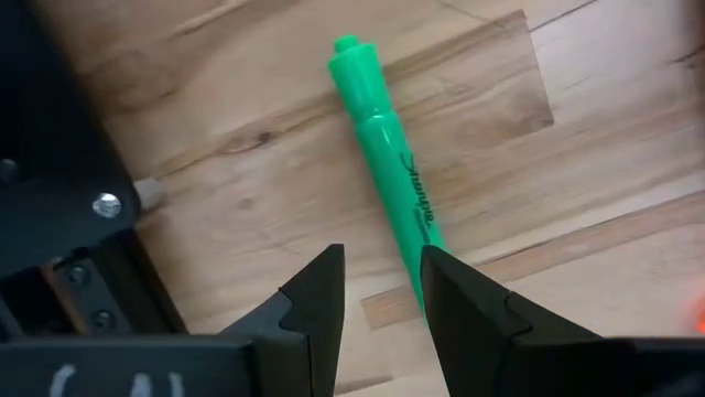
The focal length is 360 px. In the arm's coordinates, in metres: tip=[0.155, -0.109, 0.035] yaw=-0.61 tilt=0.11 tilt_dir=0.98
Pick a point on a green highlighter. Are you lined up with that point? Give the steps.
Green highlighter: pixel (384, 175)
Spot straight below the gripper: (379, 224)
Offset right in the picture ≈ 0.001 m
Offset up in the picture ≈ 0.021 m
Picture right, in the arm's axes = (cos(yaw), sin(yaw)) = (cos(-0.61), sin(-0.61)) = (0.820, -0.573)
Picture up, in the arm's axes = (-sin(yaw), cos(yaw)) = (0.573, 0.820)
Move = offset right · picture right + offset up · picture up = 0.001 · (0.820, -0.573) + 0.021 · (0.573, 0.820) = (0.013, 0.017) m
New position = tip + move = (0.155, -0.109) + (0.013, 0.017) = (0.168, -0.092) m
Length of the move = √(0.013² + 0.017²) = 0.021 m
Lined up (within 0.02 m)? 0.021 ≥ 0.02, so no
